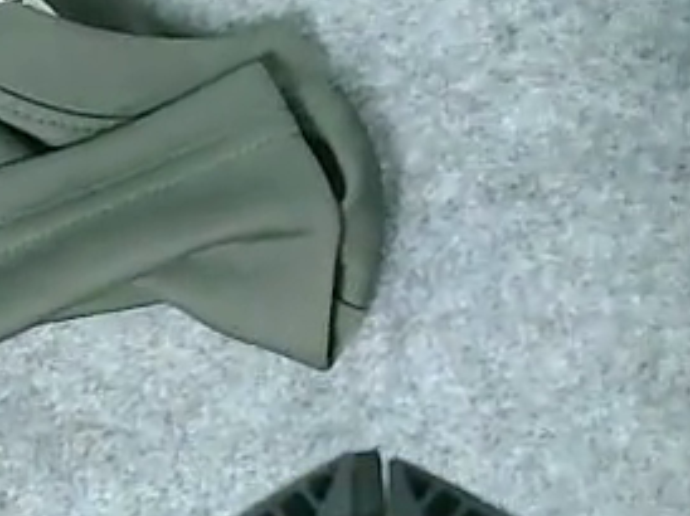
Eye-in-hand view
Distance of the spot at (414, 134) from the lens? 274 millimetres
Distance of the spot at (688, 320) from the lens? 263 millimetres
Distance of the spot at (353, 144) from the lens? 259 millimetres
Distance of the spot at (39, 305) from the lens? 252 millimetres
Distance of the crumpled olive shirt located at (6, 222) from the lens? 256 millimetres
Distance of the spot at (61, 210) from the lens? 256 millimetres
